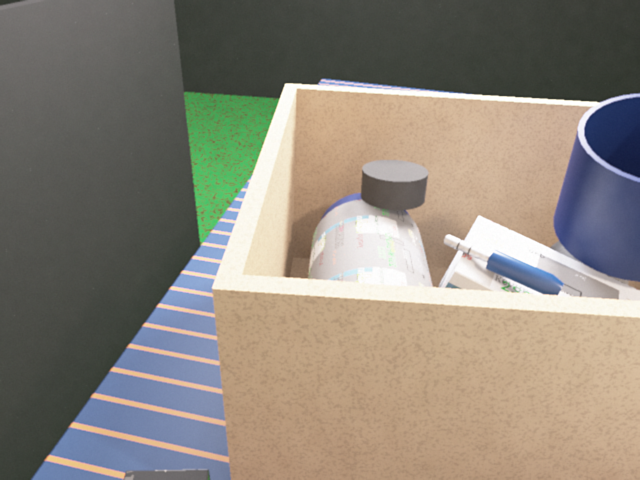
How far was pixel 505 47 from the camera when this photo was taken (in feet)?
9.148

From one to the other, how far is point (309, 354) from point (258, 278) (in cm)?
3.9

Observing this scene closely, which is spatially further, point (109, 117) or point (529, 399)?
point (109, 117)

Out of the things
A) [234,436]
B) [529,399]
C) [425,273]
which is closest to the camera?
[529,399]

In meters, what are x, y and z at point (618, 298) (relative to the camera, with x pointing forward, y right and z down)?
(0.301, 0.183, 0.036)

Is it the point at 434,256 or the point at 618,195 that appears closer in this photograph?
the point at 618,195

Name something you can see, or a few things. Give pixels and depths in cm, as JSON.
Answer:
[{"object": "cylinder", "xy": [394, 184], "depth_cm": 34.3}]

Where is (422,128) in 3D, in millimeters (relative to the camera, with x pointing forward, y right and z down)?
(404, 84, -92)

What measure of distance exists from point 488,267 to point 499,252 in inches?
0.43

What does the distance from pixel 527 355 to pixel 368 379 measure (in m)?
0.064

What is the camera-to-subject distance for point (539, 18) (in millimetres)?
2693

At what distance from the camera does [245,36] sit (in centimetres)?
286.1

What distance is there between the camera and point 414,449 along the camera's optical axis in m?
0.233

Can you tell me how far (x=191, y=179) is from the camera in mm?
1208

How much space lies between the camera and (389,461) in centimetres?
23.9

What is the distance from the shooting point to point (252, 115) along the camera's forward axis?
278.6 cm

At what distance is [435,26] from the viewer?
9.038ft

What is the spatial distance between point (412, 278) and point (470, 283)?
34mm
